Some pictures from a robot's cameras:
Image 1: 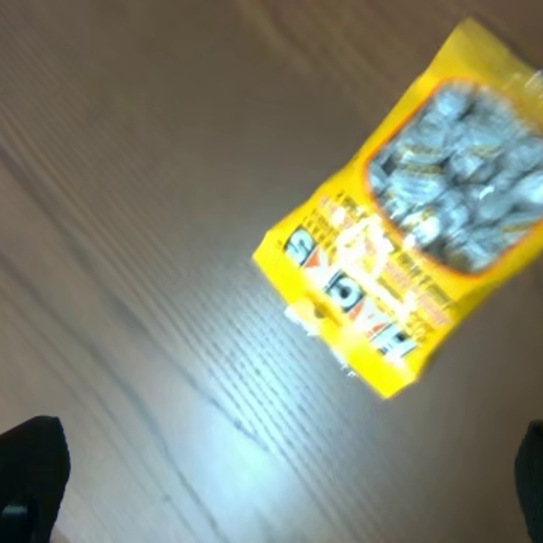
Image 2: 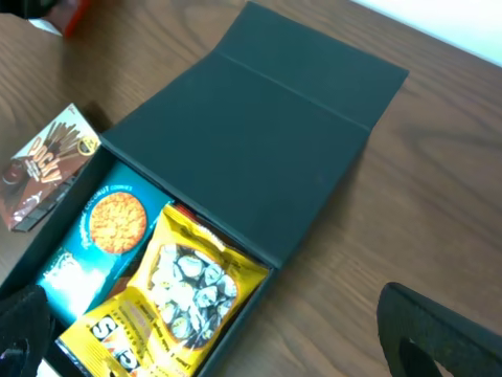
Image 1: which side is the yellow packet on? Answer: right
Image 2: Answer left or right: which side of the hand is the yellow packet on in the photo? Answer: left
